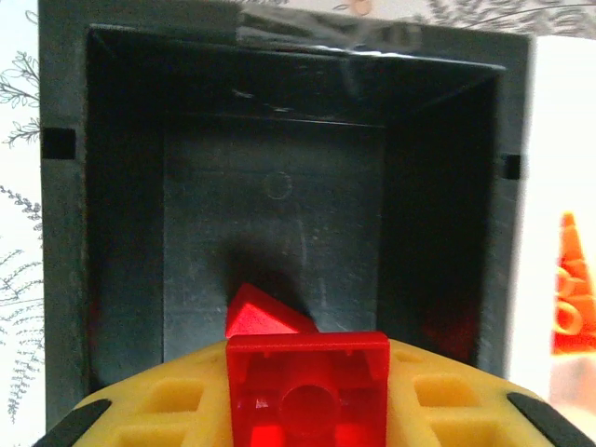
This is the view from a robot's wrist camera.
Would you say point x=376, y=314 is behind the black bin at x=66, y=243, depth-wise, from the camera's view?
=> yep
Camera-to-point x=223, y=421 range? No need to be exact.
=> around 6 cm
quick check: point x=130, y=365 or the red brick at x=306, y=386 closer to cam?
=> the red brick at x=306, y=386
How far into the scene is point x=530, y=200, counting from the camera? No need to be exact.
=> around 10 cm
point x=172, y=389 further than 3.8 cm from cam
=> yep
